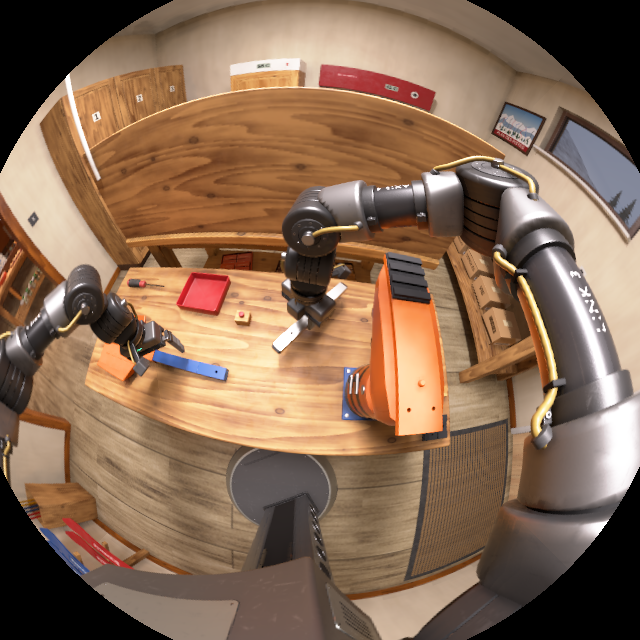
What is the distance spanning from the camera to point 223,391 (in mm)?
489

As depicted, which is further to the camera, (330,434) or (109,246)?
(109,246)

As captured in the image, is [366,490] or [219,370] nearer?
[219,370]

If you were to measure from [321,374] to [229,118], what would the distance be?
25.92 inches

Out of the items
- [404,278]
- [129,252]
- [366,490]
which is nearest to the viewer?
[404,278]

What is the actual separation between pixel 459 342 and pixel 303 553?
1719 millimetres

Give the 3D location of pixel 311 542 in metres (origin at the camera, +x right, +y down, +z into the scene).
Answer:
(-0.023, 0.589, 0.338)

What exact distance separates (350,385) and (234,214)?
0.547m

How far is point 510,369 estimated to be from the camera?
3.690 feet

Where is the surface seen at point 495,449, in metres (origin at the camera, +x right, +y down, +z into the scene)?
(1.411, 1.042, 1.056)

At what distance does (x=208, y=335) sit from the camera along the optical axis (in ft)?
1.815

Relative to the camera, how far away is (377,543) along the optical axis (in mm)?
761

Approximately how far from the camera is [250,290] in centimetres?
63.5

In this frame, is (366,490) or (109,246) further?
(109,246)

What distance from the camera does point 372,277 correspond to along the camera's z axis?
167.0 centimetres

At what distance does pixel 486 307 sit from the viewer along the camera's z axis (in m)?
1.306

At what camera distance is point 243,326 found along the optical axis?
578mm

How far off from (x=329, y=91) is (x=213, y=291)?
628 mm

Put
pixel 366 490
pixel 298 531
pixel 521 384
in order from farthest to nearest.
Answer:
pixel 521 384 → pixel 366 490 → pixel 298 531

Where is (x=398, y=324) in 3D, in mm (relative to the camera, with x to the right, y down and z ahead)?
(116, 7, 298)

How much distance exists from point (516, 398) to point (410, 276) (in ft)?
6.256

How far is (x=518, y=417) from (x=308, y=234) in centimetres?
211.5

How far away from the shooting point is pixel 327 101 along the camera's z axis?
0.833ft
